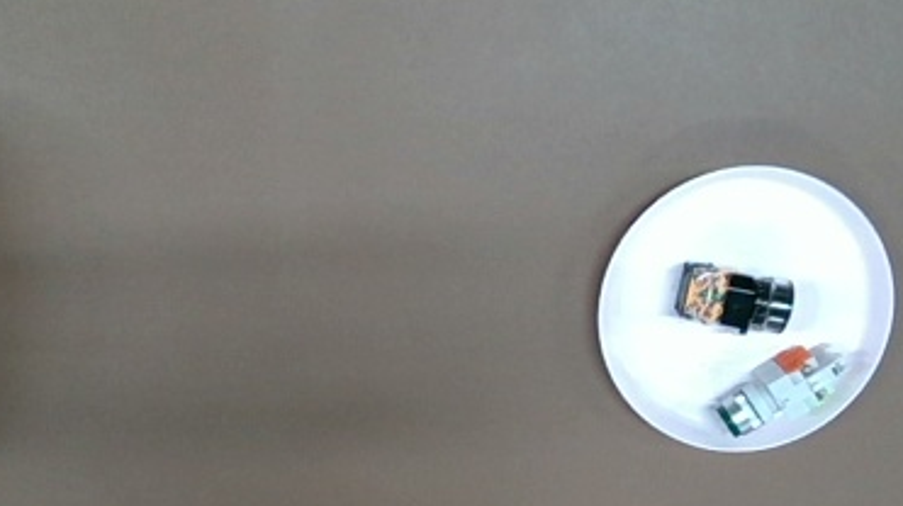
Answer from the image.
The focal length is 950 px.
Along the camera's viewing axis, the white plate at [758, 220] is 58.9 cm out.
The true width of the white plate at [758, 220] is 18.4 cm.
